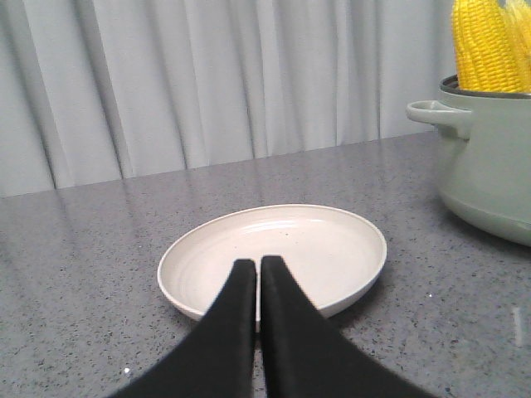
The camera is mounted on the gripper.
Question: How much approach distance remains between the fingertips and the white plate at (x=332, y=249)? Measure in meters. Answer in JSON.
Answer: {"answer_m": 0.237}

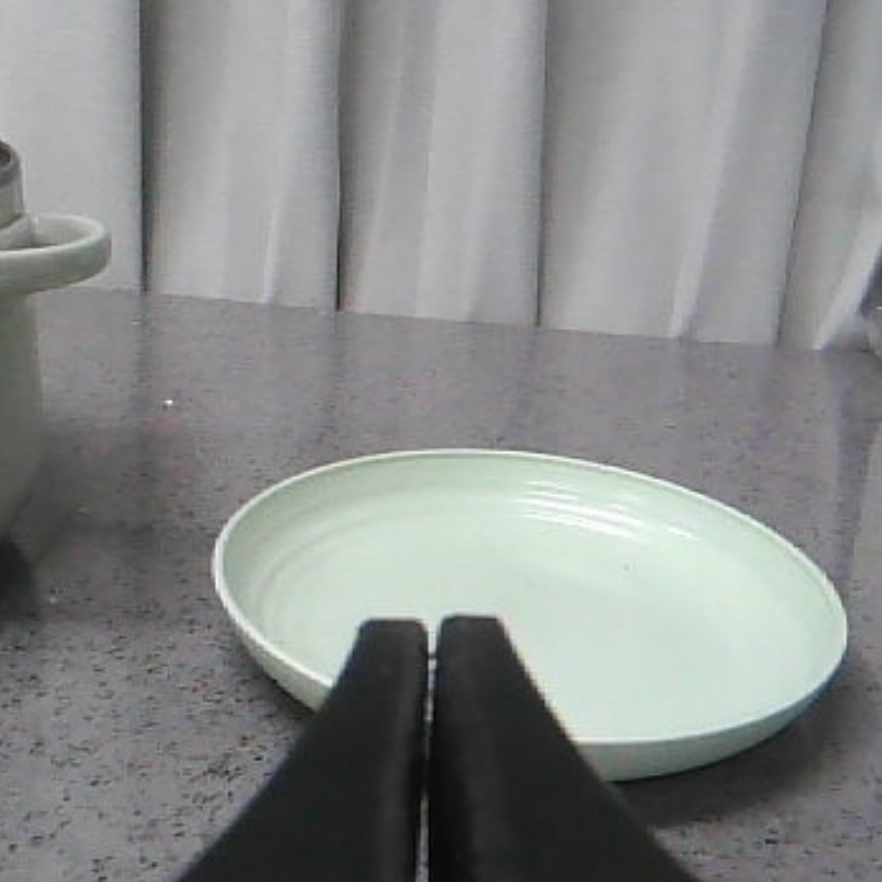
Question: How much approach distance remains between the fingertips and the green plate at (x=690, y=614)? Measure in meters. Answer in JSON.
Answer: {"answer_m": 0.269}

